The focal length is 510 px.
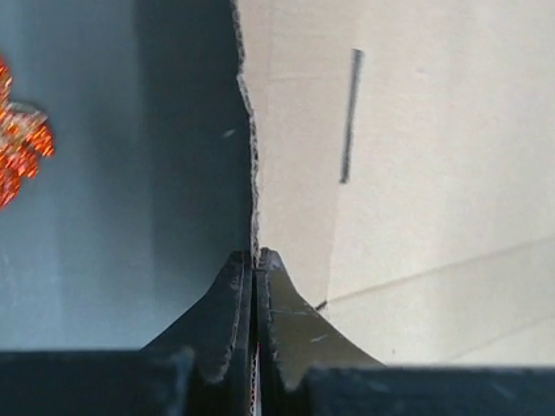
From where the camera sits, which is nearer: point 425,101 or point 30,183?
point 30,183

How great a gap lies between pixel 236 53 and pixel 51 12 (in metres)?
0.07

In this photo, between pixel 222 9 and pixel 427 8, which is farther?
pixel 427 8

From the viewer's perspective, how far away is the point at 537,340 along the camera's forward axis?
1.299ft

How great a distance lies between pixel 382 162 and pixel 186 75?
107 millimetres

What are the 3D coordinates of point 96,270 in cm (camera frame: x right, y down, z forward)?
(-6.6, 2.3, 18.5)

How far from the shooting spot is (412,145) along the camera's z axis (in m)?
0.25

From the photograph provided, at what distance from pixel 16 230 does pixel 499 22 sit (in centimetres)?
24.3

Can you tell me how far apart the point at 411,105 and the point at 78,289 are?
16.8 cm

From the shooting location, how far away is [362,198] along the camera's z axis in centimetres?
24.5

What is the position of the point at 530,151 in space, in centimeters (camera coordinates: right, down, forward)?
(15.3, -3.4, 31.5)

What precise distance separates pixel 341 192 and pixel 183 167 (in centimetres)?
7.9

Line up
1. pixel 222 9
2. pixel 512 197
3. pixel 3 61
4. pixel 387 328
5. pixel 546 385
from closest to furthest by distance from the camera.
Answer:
pixel 546 385 → pixel 3 61 → pixel 222 9 → pixel 387 328 → pixel 512 197

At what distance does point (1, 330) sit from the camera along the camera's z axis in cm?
17.2

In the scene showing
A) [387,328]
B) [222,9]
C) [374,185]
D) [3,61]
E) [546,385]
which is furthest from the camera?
[387,328]

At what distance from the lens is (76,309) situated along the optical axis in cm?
18.5

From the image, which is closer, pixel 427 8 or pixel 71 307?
pixel 71 307

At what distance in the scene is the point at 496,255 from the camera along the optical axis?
0.33 meters

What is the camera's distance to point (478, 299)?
333 millimetres

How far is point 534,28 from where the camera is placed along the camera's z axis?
0.28 metres

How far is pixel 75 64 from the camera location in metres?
0.16

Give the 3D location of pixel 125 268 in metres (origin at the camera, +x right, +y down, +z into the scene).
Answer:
(-0.058, 0.023, 0.191)

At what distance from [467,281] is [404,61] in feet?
0.50
